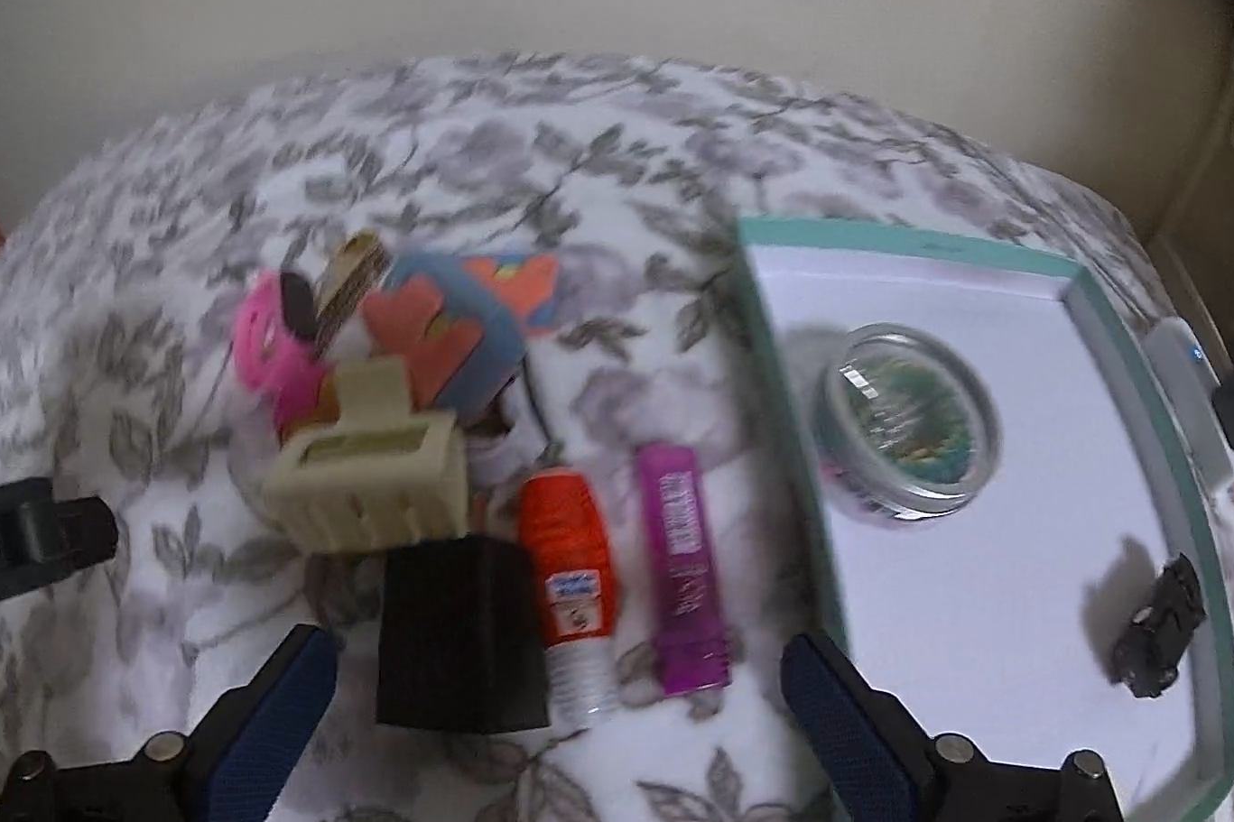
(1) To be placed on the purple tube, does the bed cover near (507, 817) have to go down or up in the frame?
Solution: Up
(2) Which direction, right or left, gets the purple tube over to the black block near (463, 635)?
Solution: Left
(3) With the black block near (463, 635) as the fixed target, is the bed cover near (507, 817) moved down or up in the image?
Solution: Up
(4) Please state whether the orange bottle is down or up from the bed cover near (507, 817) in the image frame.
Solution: Up
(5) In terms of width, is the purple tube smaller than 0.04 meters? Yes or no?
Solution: Yes
